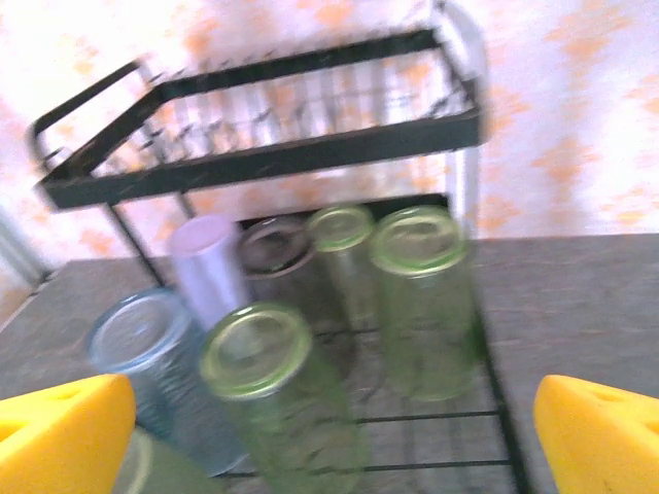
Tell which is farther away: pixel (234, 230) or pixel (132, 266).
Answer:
Pixel (132, 266) is the more distant one.
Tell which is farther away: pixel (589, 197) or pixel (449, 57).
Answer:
Pixel (589, 197) is the more distant one.
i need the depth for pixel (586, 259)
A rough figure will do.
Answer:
It's roughly 43 cm from the lens.
